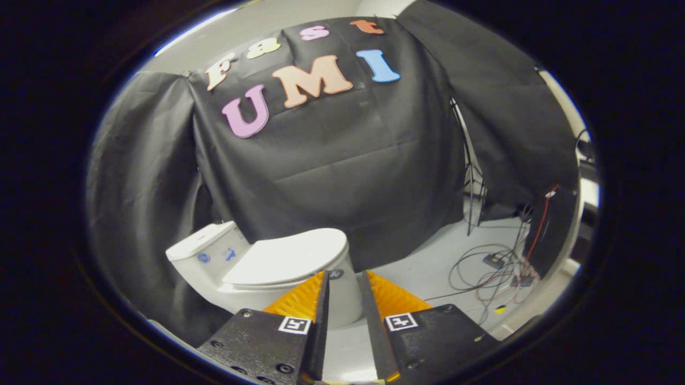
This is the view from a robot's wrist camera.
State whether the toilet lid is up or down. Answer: The toilet lid is down.
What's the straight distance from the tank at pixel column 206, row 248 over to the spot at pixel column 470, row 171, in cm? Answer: 145.7 centimetres
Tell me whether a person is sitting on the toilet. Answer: No, nobody is sitting on the toilet.
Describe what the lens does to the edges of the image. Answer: Fisheye distortion with dark, black corners.
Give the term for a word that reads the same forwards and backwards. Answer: A word that reads the same in both directions is called a palindrome.
